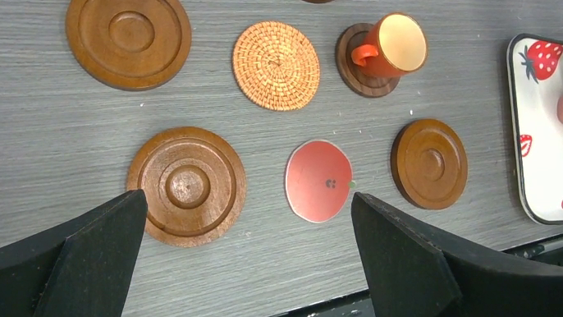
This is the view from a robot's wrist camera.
For someone behind the camera facing the same way, is the large brown coaster at pixel [429, 156] on their left-hand side?
Answer: No
Which thirds line could the large brown coaster at pixel [429, 156] reach without crossing the centre of the frame: left or right?
Answer: Right
